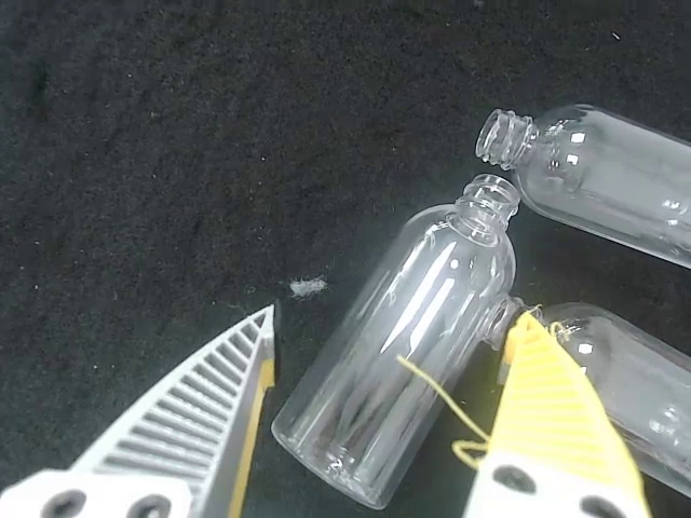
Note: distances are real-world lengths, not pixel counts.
Input: Distance of the spot at pixel (175,387) relative to the spot at pixel (544,137)?
Output: 12.8 cm
Input: Report the depth value at the spot at pixel (650,313).
Output: 18.9 cm
Input: Work out how far the spot at pixel (175,387) is from the camera's viewpoint.
Output: 10.4 cm
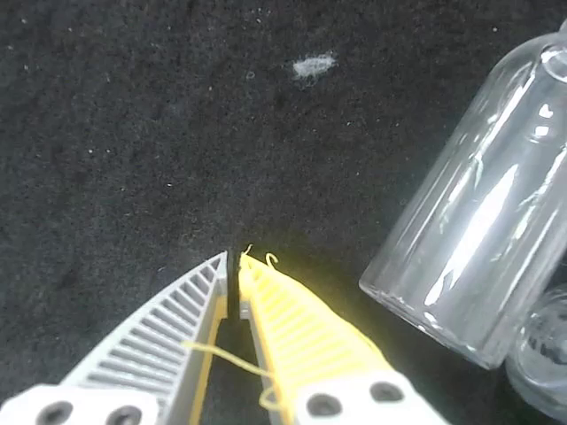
Input: Distance of the spot at pixel (186,252) relative to the spot at pixel (559,312)?
Output: 12.5 cm
Input: Report the depth value at the spot at pixel (376,150).
Output: 13.9 cm
Input: Work out how far the spot at pixel (371,312) is from the camera's viewpoint.
Output: 13.6 cm
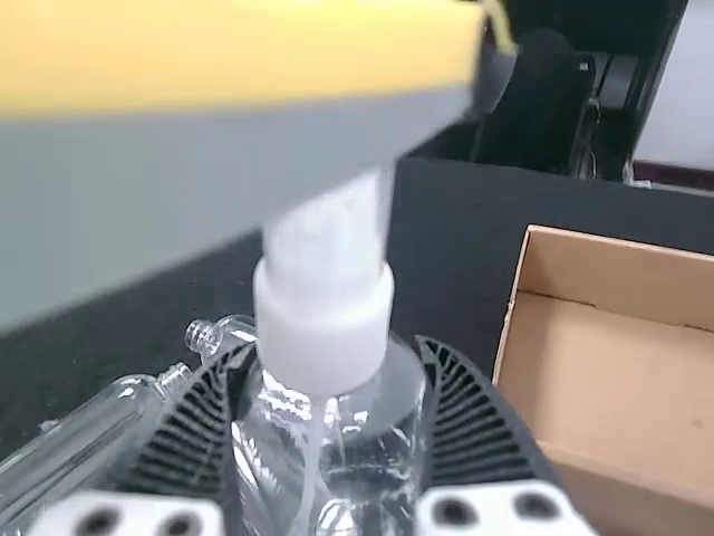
Input: Distance of the spot at pixel (522,292) relative to the spot at pixel (319,422)?
Output: 24.7 cm
Input: Report the depth value at the spot at pixel (522,292).
Output: 32.3 cm
Input: Work out how far the spot at pixel (436,241) is from the camera's viewpoint.
Output: 36.6 cm
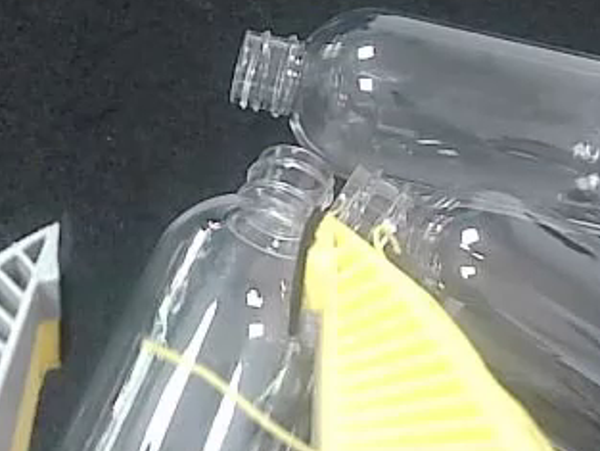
Input: Distance of the spot at pixel (102,166) relative to the spot at pixel (146,2)?
Output: 5.5 cm
Input: Report the depth value at the spot at pixel (146,2).
Output: 23.5 cm
Input: Work out how far the spot at pixel (102,166) is from the camera's viewpoint.
Output: 20.8 cm
